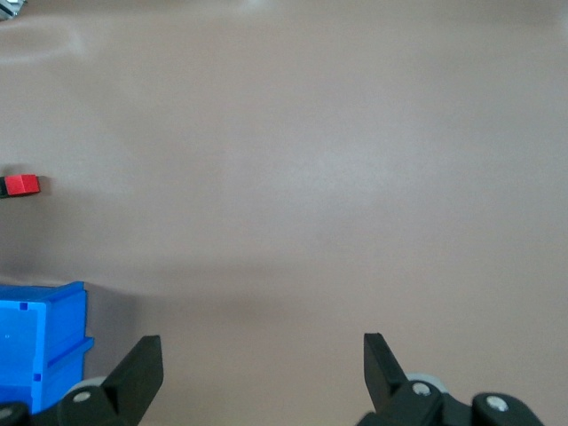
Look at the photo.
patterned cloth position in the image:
not visible
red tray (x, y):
no red tray in view
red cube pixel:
(x=20, y=185)
